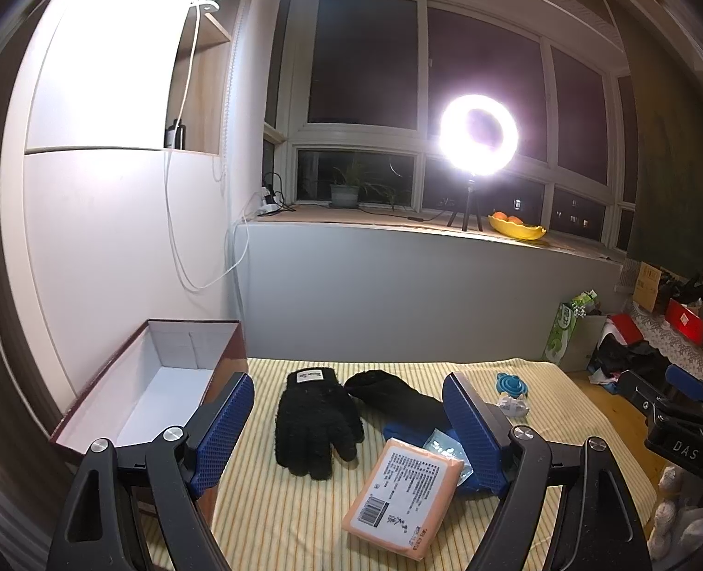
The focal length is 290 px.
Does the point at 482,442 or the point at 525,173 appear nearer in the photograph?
the point at 482,442

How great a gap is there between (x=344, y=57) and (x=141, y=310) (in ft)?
5.074

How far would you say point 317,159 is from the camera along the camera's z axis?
54.67 inches

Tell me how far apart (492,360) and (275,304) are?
76.9 centimetres

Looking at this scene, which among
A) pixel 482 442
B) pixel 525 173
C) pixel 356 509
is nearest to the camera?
pixel 482 442

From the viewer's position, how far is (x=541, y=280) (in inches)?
31.89

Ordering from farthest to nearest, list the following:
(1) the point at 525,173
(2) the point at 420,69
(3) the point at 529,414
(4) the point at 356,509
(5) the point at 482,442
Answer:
(1) the point at 525,173 > (2) the point at 420,69 > (3) the point at 529,414 > (4) the point at 356,509 > (5) the point at 482,442

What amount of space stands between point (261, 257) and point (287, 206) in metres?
0.506

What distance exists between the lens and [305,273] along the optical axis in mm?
806

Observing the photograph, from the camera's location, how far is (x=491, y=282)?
2.674 feet

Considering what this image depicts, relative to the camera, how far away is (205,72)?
1.854 feet

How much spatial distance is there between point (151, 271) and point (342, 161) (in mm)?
1201

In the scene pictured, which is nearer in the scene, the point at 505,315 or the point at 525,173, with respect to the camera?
the point at 505,315

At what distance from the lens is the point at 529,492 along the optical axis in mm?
46

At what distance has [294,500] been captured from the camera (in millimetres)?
240

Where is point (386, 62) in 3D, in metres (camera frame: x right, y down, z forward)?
(0.195, -1.221, 1.192)

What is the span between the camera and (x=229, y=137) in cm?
66.7

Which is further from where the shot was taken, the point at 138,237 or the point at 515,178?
the point at 515,178

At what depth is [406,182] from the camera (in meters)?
1.427

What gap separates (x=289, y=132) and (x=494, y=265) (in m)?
1.167

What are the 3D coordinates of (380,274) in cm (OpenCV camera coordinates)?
(8.3, -3.2, 80.6)

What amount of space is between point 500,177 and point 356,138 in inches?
33.53

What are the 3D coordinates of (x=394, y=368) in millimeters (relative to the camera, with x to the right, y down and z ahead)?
(77, 147, 486)
